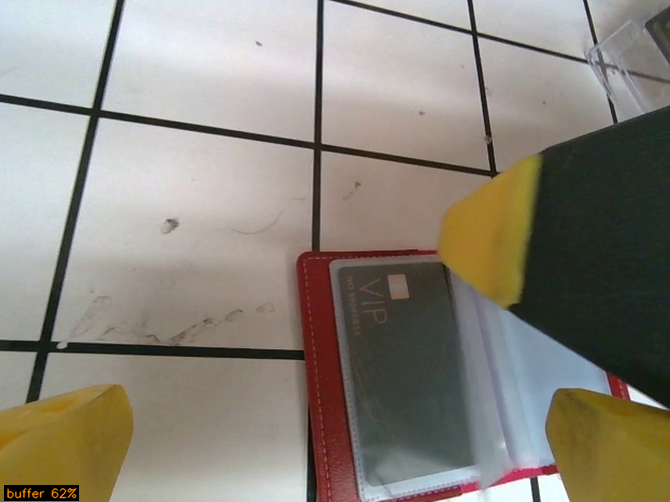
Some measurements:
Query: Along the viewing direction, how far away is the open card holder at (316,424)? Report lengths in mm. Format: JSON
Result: {"value_mm": 163}
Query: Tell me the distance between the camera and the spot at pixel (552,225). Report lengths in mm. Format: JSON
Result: {"value_mm": 86}
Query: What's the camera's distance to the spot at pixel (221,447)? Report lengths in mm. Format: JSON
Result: {"value_mm": 156}
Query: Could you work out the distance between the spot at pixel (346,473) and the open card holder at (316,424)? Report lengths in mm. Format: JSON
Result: {"value_mm": 21}
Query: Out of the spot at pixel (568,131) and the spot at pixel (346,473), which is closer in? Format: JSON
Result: {"value": "spot at pixel (346,473)"}
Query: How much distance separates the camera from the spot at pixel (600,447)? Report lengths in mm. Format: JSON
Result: {"value_mm": 77}
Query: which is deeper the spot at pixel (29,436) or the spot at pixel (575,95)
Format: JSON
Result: {"value": "spot at pixel (575,95)"}
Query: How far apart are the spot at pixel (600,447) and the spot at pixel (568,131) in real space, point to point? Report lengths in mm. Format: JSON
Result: {"value_mm": 234}
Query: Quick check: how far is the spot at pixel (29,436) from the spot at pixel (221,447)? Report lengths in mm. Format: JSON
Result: {"value_mm": 99}
